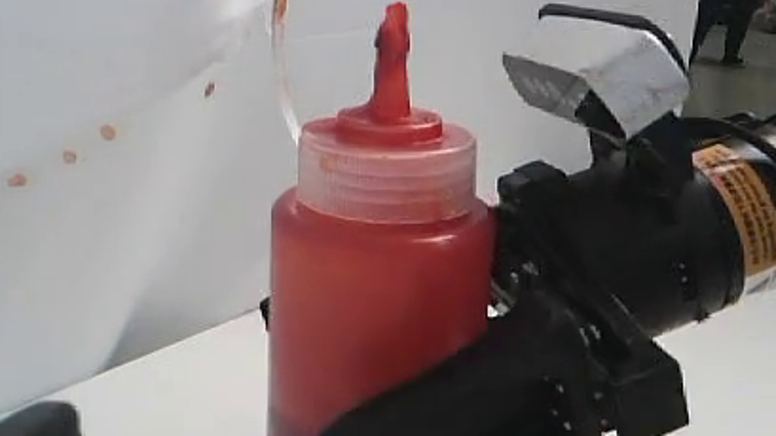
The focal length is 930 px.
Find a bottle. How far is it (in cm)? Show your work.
Position in the image: (384, 232)
Endpoints: (270, 330), (478, 334)
Apparent size = √((478 - 270)² + (334 - 330)²) = 208 px
True size ≈ 6.3 cm
Distance = focal length · true size / apparent size = 930 · 6.3 / 208 = 28.2 cm
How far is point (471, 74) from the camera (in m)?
0.629
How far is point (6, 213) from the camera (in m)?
0.396
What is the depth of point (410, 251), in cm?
26.1
